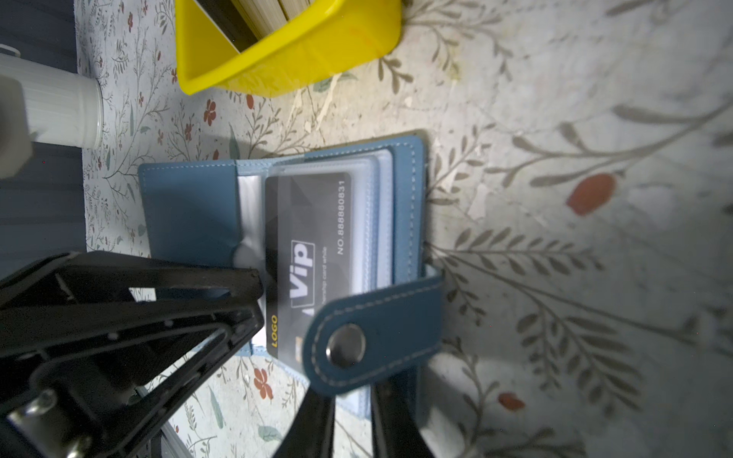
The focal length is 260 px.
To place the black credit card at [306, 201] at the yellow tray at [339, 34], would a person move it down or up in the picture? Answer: Up.
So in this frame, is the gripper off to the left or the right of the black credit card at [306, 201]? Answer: Right.
